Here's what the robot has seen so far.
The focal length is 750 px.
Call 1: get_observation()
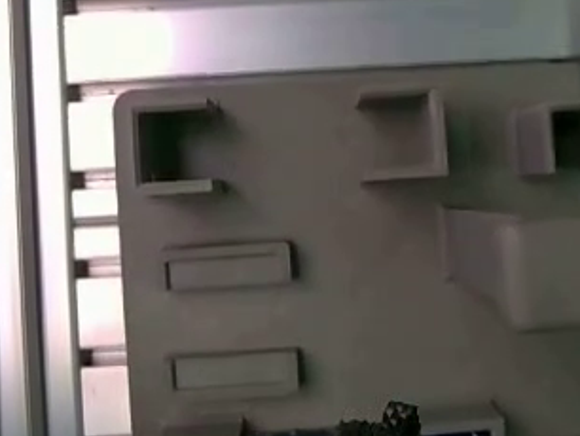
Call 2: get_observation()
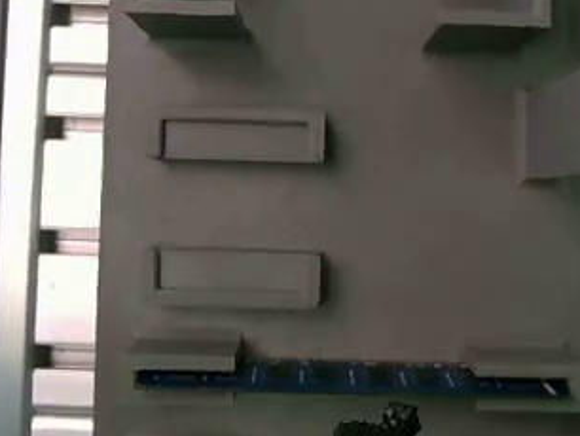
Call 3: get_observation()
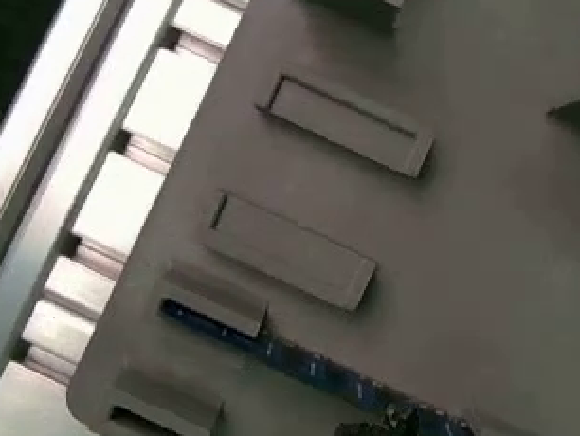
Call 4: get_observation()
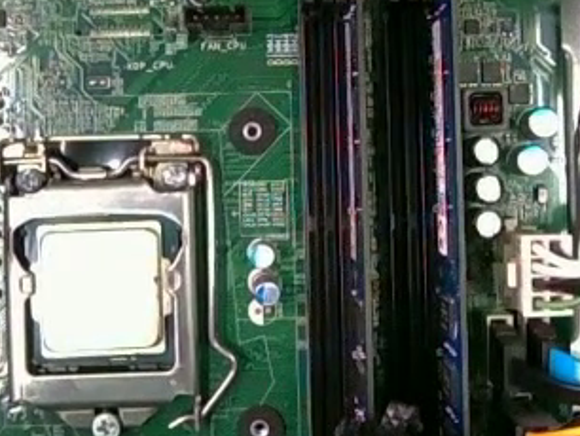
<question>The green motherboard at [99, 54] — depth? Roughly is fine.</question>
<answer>19 centimeters</answer>
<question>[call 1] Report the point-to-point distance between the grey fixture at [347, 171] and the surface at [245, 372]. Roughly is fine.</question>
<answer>10 centimeters</answer>
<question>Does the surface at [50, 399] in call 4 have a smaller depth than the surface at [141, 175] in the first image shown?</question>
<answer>yes</answer>
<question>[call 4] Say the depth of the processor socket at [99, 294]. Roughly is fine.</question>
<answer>19 centimeters</answer>
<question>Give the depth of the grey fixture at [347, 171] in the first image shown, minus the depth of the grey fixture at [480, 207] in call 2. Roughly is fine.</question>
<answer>8 centimeters</answer>
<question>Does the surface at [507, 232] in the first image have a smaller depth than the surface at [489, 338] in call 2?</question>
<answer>yes</answer>
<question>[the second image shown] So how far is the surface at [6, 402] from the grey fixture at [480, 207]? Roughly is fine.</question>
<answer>18 centimeters</answer>
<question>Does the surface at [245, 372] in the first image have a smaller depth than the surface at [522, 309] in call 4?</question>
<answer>no</answer>
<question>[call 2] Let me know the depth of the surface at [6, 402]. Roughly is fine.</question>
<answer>27 centimeters</answer>
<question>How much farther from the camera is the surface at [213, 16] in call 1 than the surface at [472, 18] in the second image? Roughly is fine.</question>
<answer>12 centimeters</answer>
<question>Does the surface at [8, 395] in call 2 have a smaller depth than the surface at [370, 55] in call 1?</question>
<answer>yes</answer>
